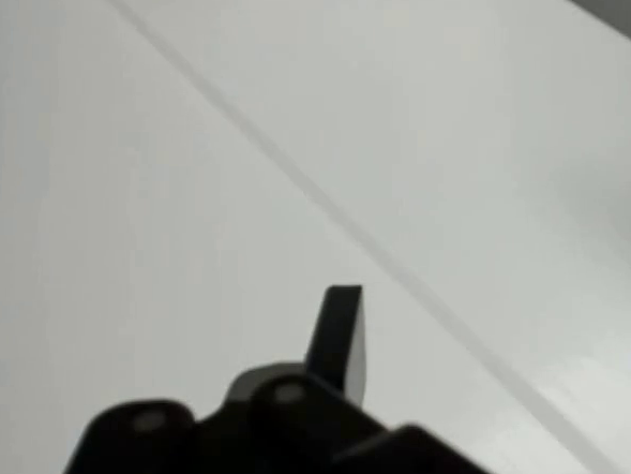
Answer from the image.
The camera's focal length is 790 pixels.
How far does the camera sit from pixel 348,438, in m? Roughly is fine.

Pixel 348,438 sits about 0.10 m away.

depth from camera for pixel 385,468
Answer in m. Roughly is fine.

0.09 m or so.

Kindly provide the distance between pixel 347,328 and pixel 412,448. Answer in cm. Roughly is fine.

The distance is about 4 cm.

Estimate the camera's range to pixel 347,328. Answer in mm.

136 mm or so.

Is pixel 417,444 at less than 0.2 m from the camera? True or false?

True.

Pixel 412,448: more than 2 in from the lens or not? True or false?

True.

